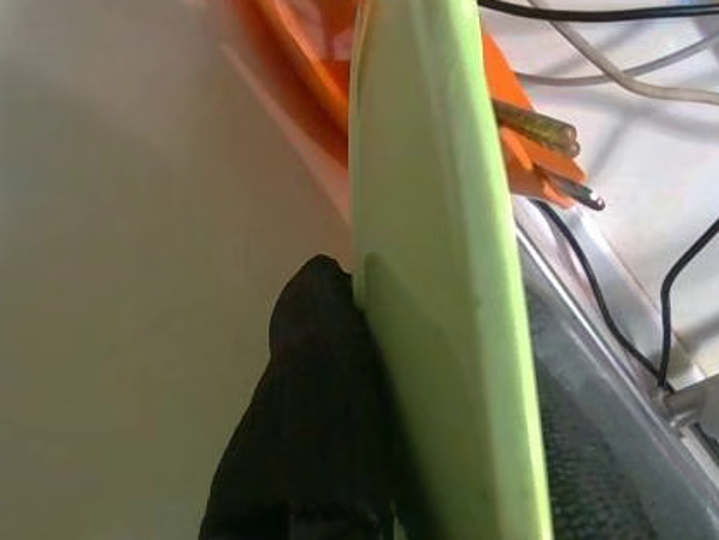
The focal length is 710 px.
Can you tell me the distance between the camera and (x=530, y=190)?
1.096 ft

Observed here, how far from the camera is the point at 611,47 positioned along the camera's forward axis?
526mm

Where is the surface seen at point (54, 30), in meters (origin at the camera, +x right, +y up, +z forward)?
(-0.091, 0.071, 0.199)

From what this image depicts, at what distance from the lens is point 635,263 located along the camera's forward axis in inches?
23.44

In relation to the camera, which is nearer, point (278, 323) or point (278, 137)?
point (278, 323)

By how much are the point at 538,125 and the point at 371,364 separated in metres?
0.238

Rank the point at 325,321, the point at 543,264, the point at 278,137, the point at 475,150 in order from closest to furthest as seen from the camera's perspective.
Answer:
the point at 475,150 → the point at 325,321 → the point at 278,137 → the point at 543,264

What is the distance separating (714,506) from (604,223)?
0.237 m

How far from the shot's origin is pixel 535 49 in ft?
1.766

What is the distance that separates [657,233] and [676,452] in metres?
0.174

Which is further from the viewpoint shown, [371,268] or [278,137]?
[278,137]

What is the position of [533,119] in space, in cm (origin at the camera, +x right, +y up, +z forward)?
(7.2, 6.2, 29.2)

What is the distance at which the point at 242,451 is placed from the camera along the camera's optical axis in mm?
66

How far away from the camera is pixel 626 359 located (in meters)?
0.573

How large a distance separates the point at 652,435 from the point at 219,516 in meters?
0.541

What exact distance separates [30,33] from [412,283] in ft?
0.566

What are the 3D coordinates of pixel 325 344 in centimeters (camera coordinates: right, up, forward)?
(-0.4, -0.8, 7.4)

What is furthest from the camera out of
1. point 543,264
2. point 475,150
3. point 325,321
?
point 543,264

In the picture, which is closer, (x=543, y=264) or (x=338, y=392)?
(x=338, y=392)

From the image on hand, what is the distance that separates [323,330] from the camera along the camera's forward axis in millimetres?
77

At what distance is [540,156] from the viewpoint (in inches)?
12.63

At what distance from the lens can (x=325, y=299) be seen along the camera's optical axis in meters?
0.083
